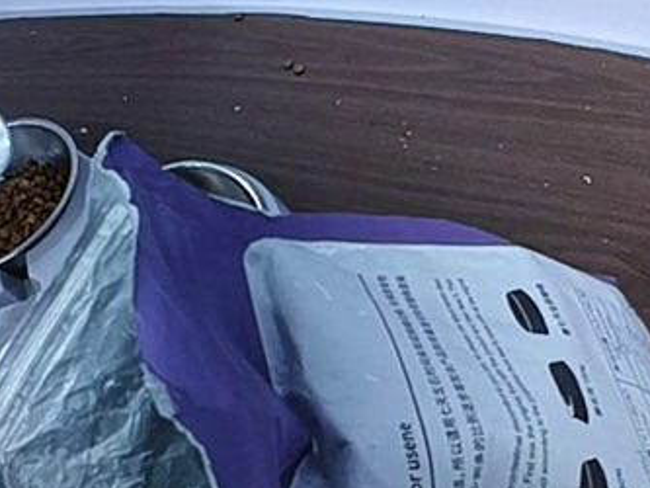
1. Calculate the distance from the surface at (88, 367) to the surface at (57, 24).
63.2 cm
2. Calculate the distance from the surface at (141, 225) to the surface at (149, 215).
0.5 cm
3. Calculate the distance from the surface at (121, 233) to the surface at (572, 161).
39.2 cm
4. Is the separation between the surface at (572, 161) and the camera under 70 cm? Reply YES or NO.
YES
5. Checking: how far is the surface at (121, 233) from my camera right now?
14.4 cm
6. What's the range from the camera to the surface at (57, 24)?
67.2 cm
